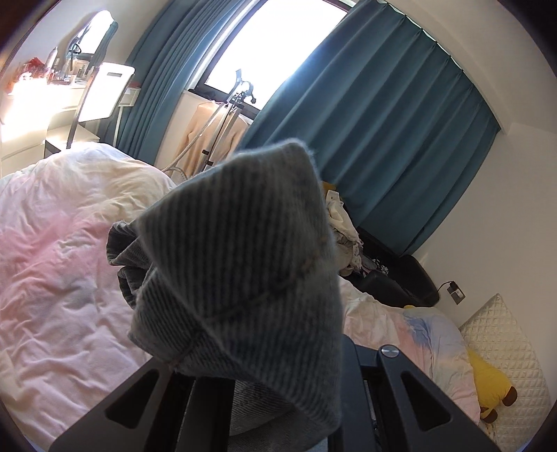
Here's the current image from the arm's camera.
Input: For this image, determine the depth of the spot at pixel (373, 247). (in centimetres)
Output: Approximately 165.4 cm
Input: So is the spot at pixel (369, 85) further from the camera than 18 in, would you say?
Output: Yep
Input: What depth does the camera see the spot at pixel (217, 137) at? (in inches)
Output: Approximately 46.2 in
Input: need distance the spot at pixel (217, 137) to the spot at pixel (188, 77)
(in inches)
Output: Approximately 26.7 in
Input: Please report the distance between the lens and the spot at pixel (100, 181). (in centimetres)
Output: Approximately 37.6 cm
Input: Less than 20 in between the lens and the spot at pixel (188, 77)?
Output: Nope
